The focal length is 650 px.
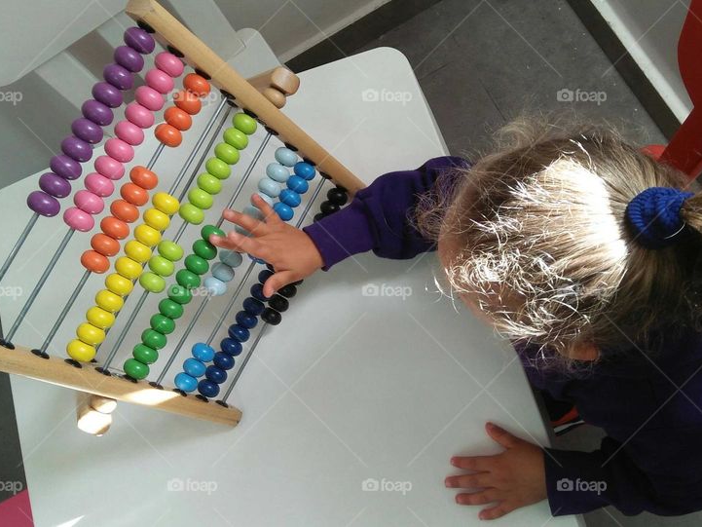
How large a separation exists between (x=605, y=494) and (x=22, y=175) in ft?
4.82

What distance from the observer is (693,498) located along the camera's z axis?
2.52ft

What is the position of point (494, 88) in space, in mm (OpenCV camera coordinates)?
(360, -440, 1622)

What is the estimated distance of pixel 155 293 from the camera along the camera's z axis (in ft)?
3.06

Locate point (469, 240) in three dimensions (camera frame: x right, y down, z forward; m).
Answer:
(0.12, -0.02, 0.66)

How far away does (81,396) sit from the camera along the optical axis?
2.84 feet

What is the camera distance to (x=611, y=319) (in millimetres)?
619

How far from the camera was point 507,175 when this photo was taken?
2.09 ft

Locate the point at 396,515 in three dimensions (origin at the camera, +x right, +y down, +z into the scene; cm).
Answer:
(6, 31, 79)

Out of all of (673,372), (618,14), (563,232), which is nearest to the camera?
(563,232)

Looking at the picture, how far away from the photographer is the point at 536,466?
77cm

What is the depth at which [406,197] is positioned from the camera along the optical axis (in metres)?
0.85

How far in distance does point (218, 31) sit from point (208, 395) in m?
0.60

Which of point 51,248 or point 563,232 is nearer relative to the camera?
point 563,232

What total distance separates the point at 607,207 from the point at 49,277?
76cm

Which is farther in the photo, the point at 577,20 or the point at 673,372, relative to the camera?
the point at 577,20

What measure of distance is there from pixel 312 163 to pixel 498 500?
19.0 inches

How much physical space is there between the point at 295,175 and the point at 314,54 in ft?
3.02

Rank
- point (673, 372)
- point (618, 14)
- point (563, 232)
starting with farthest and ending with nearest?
point (618, 14) > point (673, 372) > point (563, 232)

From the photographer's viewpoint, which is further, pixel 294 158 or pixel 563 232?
pixel 294 158

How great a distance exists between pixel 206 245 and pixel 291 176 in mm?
149

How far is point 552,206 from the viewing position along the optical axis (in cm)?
58

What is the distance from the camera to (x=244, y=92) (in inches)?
30.6
